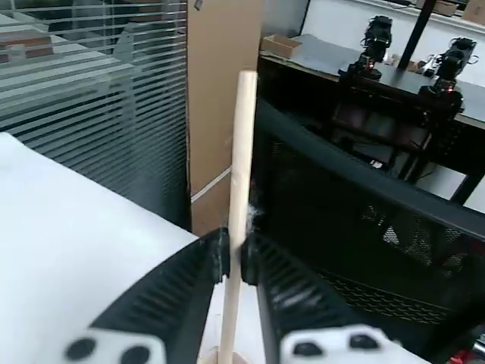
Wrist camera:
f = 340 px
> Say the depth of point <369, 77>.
105.2 centimeters
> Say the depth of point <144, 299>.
9.3 centimeters
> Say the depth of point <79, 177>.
55.7 centimeters
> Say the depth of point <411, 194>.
36.8 centimeters
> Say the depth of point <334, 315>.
8.9 centimeters
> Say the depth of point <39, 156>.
58.1 centimeters
